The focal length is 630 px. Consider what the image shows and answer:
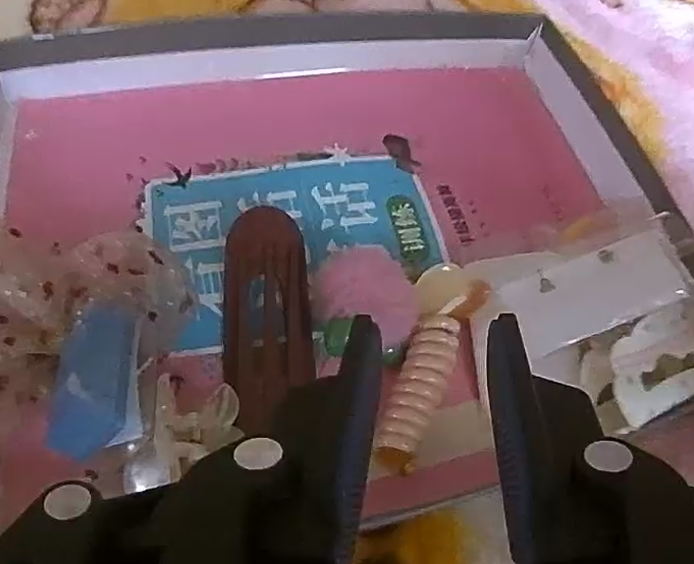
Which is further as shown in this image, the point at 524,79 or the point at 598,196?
the point at 524,79

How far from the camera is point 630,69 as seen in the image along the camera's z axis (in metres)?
0.348

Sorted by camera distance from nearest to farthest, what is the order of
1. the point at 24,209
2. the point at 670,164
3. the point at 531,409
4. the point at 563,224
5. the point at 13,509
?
the point at 531,409 → the point at 13,509 → the point at 24,209 → the point at 563,224 → the point at 670,164

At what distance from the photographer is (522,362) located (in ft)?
0.331

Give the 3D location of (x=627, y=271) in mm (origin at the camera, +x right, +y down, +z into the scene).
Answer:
(100, -2, 209)

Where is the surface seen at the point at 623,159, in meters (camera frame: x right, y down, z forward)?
(0.133, -0.057, 0.278)

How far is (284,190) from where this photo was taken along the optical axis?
0.271 metres

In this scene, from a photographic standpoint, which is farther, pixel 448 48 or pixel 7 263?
pixel 448 48

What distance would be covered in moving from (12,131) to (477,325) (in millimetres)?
233

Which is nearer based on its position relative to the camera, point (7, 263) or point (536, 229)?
point (7, 263)

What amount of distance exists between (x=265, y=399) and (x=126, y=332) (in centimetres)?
5.7

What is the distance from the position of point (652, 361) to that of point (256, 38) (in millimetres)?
232

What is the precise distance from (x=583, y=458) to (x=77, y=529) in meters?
0.065

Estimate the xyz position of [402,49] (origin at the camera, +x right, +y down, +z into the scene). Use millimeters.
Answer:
(28, -123, 315)

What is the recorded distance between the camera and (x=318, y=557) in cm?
7.3

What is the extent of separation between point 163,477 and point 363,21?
234 mm

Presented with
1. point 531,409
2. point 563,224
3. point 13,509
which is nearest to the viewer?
point 531,409

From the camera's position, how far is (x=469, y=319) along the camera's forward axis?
23.9 cm

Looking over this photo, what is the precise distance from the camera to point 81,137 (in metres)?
0.274

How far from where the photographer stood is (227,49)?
291mm

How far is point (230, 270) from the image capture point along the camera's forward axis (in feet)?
0.787

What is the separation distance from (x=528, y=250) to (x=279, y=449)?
197mm

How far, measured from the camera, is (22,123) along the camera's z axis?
0.894ft
